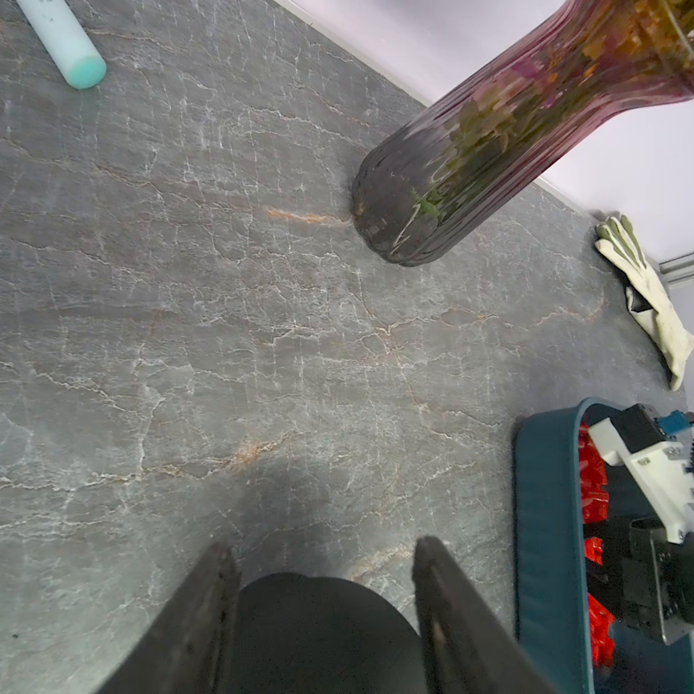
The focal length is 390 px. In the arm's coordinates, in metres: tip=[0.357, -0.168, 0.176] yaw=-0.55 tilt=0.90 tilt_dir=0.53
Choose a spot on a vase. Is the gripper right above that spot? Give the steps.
Vase: pixel (611, 59)
Going straight down, the gripper lands at: (179, 508)
Error right in the image: about 0.140 m
Error up in the image: about 0.195 m
Image right, in the arm's axes = (cos(yaw), sin(yaw)) = (cos(-0.55), sin(-0.55)) = (0.853, -0.523)
Image up, in the arm's axes = (-sin(yaw), cos(yaw)) = (0.523, 0.853)
Move = error right * image right + error up * image up = 0.140 * (0.853, -0.523) + 0.195 * (0.523, 0.853) = (0.221, 0.093) m
New position = tip + move = (0.357, -0.168) + (0.221, 0.093) = (0.578, -0.075) m
Distance to move = sqrt(0.221^2 + 0.093^2) = 0.240 m
Lined up (within 0.02 m)? 0.240 >= 0.02, so no
